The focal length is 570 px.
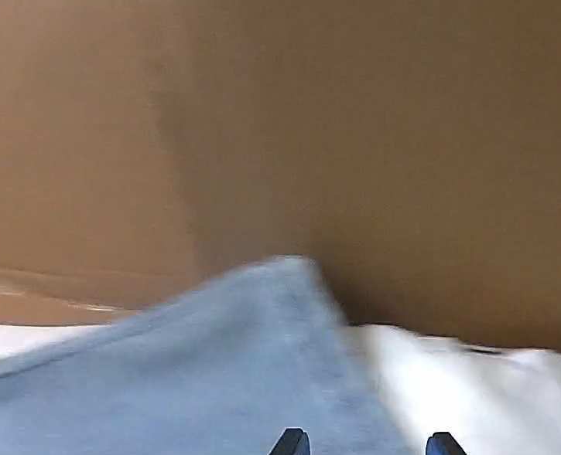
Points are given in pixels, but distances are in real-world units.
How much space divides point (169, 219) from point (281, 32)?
113mm

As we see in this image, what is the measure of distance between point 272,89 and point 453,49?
0.228 feet

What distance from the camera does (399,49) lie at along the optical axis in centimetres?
19.1

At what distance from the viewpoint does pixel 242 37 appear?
0.208 metres

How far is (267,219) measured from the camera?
25.1cm

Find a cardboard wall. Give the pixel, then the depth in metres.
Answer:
[306,116], 0.218 metres

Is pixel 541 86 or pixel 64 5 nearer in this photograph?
pixel 541 86

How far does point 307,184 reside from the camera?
0.770 ft

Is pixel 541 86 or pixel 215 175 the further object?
pixel 215 175

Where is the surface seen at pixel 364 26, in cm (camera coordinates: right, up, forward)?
(2.7, 7.1, 19.0)

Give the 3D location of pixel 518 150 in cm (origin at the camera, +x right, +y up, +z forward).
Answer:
(8.6, 3.0, 19.7)

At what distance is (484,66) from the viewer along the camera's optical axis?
0.606 feet

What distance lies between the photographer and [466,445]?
18.8cm

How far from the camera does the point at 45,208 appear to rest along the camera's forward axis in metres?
0.309

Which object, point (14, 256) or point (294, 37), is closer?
point (294, 37)

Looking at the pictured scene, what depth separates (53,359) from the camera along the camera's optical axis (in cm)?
24.6

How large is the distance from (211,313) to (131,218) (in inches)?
2.95

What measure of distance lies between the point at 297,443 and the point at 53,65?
0.752 feet
